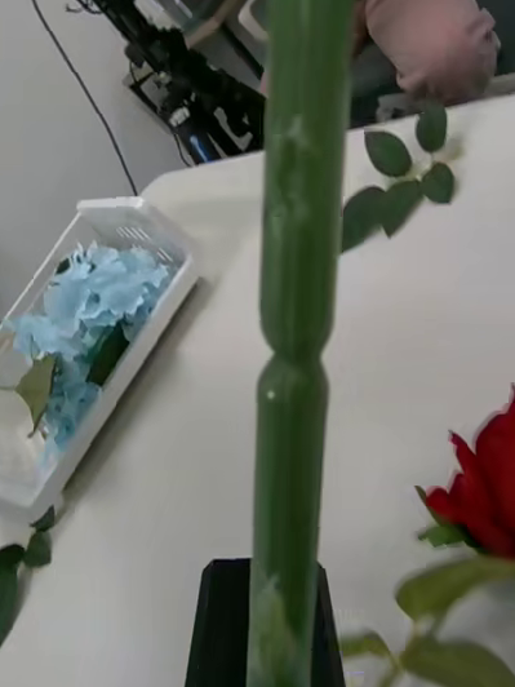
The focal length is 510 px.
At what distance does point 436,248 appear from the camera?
1.261 feet

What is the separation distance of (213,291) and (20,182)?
186.5 cm

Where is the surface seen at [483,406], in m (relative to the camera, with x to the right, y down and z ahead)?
(0.132, 0.036, 0.298)

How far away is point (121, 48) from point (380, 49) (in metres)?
1.51

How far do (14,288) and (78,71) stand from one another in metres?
0.98

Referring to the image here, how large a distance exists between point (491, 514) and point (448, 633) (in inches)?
3.31

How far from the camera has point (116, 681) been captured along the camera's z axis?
385 millimetres

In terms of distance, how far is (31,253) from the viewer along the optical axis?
7.028 feet

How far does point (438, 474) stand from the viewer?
0.30 metres

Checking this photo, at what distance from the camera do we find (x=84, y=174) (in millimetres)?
2224

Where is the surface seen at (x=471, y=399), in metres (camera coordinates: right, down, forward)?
(0.128, 0.033, 0.305)

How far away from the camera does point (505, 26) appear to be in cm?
173.1

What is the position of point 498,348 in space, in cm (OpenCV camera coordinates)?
(14.7, 0.3, 30.9)

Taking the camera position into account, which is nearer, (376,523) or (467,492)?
(467,492)

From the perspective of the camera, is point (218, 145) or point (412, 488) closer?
point (412, 488)

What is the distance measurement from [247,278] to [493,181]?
262 mm

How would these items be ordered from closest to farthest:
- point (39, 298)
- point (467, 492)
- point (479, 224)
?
1. point (467, 492)
2. point (479, 224)
3. point (39, 298)

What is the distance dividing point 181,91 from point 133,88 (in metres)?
1.52

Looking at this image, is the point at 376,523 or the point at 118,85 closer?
the point at 376,523

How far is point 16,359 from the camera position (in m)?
0.74

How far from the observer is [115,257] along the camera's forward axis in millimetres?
596

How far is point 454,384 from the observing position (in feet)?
1.04

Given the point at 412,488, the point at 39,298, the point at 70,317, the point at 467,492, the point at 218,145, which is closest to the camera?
the point at 467,492
